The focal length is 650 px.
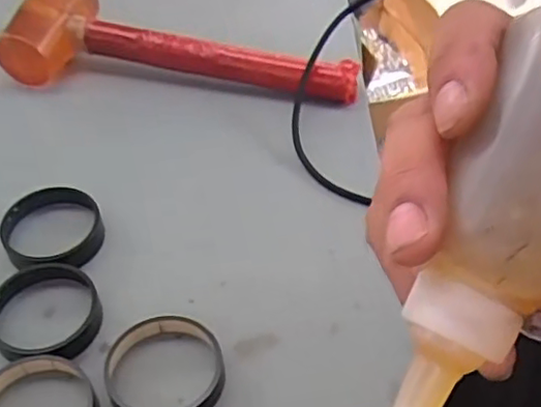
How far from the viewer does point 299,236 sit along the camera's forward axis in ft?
1.516

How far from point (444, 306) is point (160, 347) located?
0.893ft

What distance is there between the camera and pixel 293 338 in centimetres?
40.4

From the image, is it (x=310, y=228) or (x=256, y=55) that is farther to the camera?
(x=256, y=55)

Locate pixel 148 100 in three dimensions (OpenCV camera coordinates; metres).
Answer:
(-0.109, -0.091, 0.591)

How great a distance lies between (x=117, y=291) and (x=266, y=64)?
237 millimetres

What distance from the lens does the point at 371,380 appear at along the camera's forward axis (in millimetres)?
376

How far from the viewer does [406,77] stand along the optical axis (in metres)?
1.598

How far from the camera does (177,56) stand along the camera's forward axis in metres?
0.571

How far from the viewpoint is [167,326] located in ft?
1.345

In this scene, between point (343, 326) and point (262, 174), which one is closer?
point (343, 326)

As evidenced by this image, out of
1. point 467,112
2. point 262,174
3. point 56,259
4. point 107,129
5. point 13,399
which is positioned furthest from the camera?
point 107,129

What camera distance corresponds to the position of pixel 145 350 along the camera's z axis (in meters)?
0.403

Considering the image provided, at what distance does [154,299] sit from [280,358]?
9.9 centimetres

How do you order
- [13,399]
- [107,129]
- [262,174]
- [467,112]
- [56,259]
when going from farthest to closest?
[107,129] > [262,174] > [56,259] > [13,399] > [467,112]

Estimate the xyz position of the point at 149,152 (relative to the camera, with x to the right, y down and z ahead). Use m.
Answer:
(-0.104, -0.043, 0.564)

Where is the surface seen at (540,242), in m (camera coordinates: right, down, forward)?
(0.065, 0.010, 0.157)

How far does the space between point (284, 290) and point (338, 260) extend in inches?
1.70

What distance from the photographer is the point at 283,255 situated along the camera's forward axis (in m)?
0.451

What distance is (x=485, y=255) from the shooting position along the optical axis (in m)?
0.161

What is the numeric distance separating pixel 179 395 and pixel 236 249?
0.114 m

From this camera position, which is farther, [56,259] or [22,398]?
[56,259]

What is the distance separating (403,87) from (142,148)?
1.096 meters
